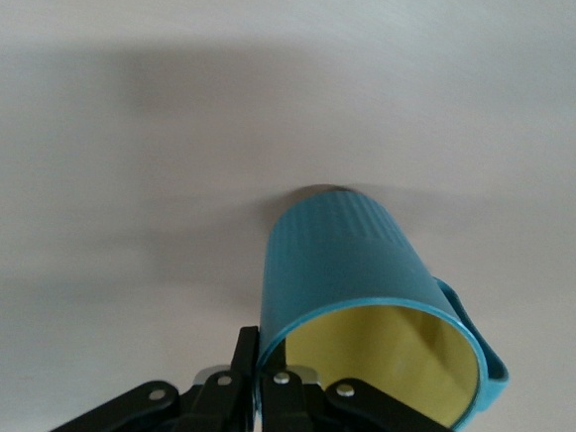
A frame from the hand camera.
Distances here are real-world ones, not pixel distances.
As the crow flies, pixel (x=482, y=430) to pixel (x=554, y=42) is twenty-eight centimetres.
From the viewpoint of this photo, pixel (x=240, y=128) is twenty centimetres away.
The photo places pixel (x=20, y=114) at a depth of twenty centimetres.
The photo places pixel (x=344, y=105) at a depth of twenty centimetres.
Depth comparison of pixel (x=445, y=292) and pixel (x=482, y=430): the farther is pixel (x=482, y=430).
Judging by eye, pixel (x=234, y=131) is twenty centimetres from the camera.
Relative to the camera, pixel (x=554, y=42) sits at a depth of nineteen centimetres.
